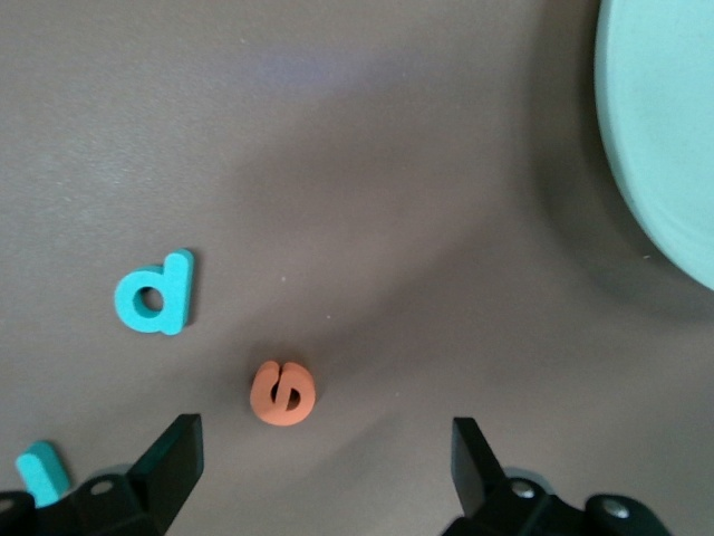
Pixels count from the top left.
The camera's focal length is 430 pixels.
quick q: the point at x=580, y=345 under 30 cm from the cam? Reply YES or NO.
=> YES
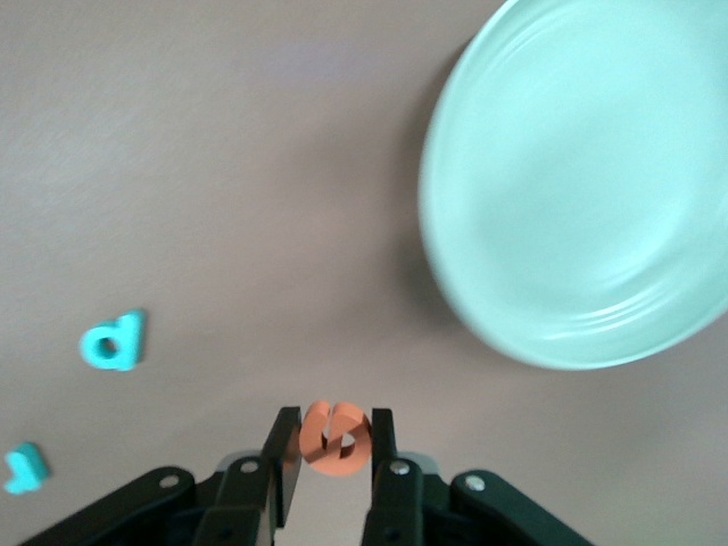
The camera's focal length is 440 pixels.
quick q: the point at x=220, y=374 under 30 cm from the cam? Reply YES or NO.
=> YES
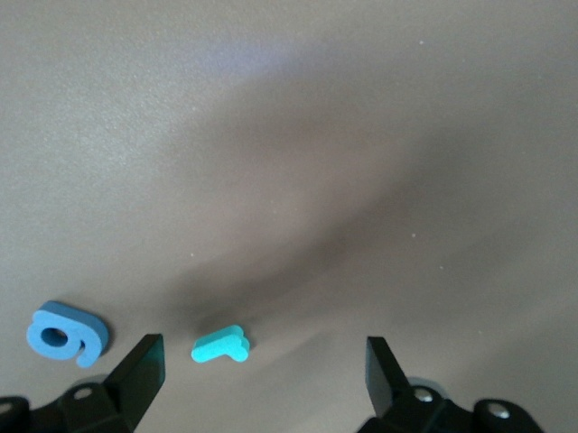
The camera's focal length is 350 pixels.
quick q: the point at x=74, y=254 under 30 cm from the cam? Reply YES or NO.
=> YES
